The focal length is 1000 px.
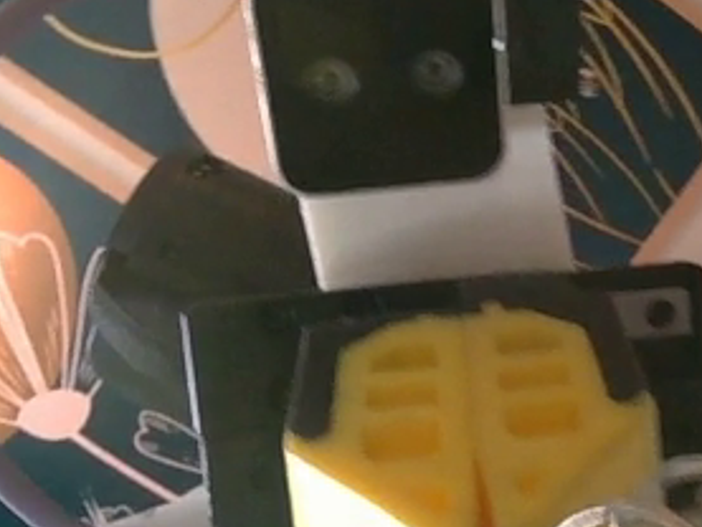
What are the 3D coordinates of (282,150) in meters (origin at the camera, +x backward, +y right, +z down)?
(-0.185, -0.012, -0.020)

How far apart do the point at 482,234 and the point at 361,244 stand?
2.3 centimetres

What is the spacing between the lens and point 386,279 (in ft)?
0.646

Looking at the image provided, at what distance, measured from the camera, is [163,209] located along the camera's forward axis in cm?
26.6

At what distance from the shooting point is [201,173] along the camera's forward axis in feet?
0.902

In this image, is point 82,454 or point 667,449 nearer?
point 667,449

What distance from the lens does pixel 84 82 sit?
0.766 meters

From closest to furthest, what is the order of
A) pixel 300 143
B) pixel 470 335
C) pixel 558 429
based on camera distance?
pixel 558 429, pixel 470 335, pixel 300 143

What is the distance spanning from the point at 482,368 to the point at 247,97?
0.629 m

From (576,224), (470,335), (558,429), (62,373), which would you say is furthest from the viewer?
(62,373)

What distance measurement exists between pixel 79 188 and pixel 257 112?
143 mm

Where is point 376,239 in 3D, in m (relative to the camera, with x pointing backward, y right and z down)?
(-0.194, 0.005, -0.004)

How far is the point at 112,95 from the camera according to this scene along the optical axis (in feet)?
2.511

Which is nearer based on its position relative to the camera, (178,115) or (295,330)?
(295,330)

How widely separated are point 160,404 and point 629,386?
177 mm

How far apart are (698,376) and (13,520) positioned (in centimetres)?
74.1

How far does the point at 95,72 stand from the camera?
30.08 inches

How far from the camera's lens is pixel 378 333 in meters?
0.169

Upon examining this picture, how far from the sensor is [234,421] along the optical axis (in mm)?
190

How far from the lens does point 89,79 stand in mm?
765

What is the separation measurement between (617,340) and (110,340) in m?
0.164

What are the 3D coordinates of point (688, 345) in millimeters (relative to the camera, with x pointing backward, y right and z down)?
(-193, 67, 16)

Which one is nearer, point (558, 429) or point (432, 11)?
point (558, 429)
